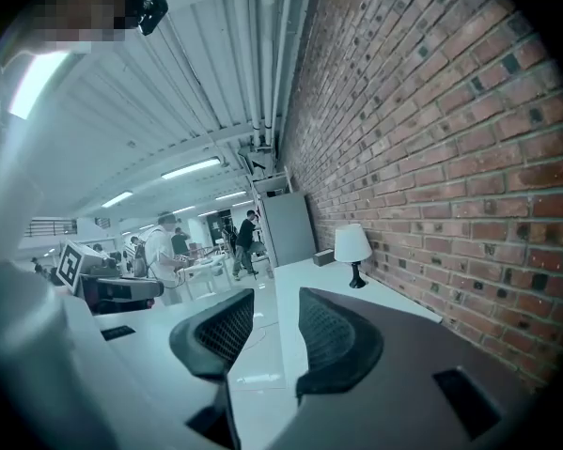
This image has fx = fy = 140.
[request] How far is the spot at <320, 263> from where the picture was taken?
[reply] 120.6 centimeters
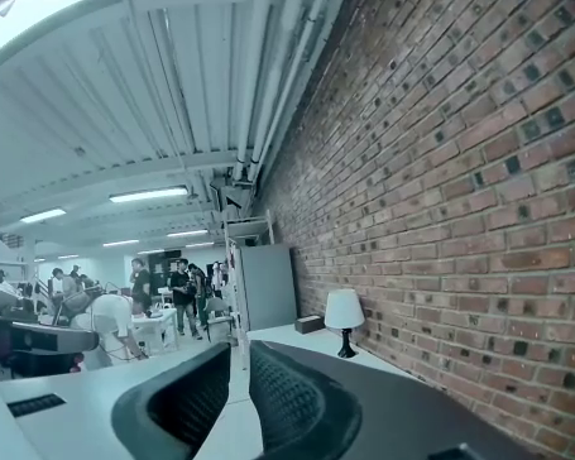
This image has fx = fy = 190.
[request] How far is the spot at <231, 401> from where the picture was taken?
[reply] 137.1 centimeters
